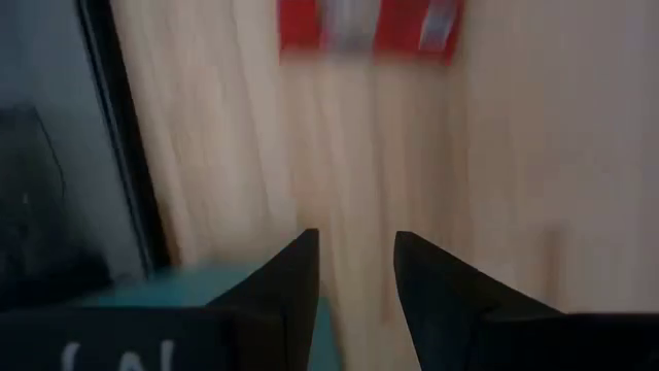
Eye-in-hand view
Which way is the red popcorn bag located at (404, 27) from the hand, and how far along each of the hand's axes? Right 2.6 cm, then up 7.5 cm, then forward 9.0 cm
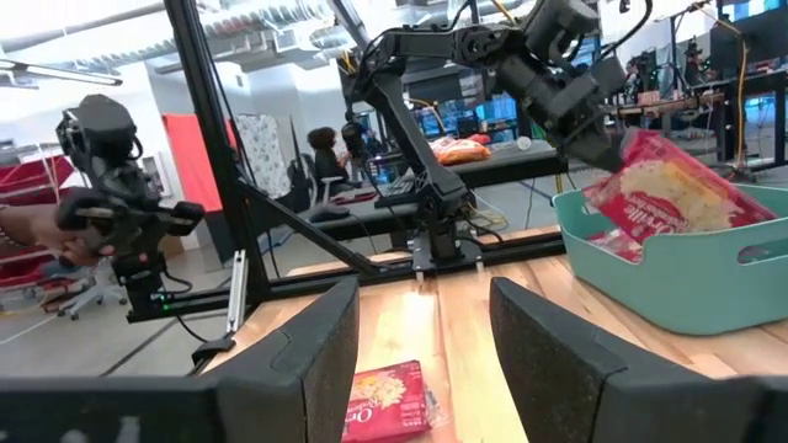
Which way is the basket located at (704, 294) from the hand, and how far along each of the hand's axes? Right 29.6 cm, then down 14.6 cm, then forward 24.1 cm
